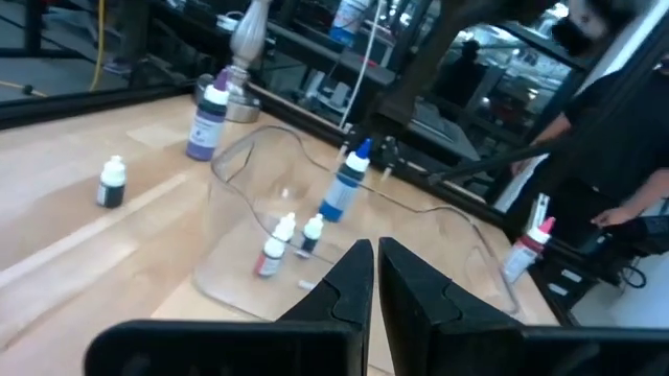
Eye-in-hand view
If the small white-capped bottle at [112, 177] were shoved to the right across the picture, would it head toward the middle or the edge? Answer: the middle
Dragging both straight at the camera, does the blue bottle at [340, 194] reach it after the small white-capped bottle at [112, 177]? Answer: yes
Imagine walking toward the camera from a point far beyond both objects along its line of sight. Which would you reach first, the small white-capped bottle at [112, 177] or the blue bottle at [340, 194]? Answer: the blue bottle
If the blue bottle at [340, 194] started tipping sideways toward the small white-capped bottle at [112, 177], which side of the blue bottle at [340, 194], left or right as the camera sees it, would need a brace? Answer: left
